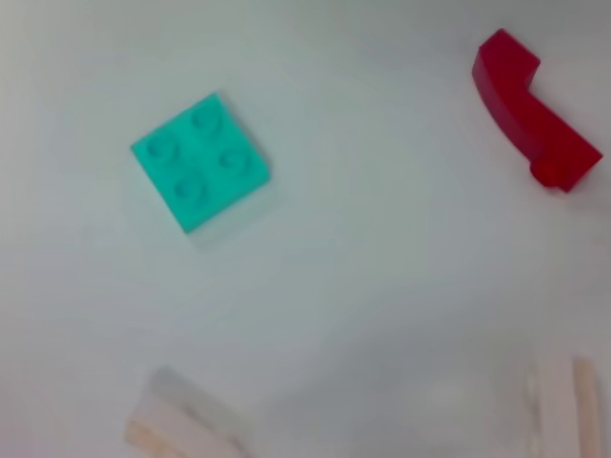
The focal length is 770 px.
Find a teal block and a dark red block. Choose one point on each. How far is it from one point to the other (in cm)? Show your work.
Teal block: pixel (202, 161), depth ~ 23.0 cm
Dark red block: pixel (561, 157), depth ~ 21.5 cm
Offset across the image ~ 10.0 cm
Depth offset = 23.0 - 21.5 = 1.5 cm
Distance = sqrt(offset across the image**2 + depth offset**2) = sqrt(10.0**2 + 1.5**2) = 10.1 cm
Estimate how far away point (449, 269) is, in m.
0.220
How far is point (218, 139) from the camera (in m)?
0.231
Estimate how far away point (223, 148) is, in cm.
23.0
